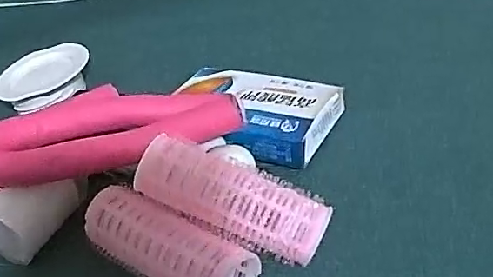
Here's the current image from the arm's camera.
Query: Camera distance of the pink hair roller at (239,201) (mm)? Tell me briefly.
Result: It's roughly 187 millimetres from the lens.
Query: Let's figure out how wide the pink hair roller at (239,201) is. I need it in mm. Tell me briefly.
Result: I'd estimate 25 millimetres.
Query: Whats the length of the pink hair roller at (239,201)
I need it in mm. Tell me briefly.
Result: I'd put the pink hair roller at (239,201) at 72 millimetres.
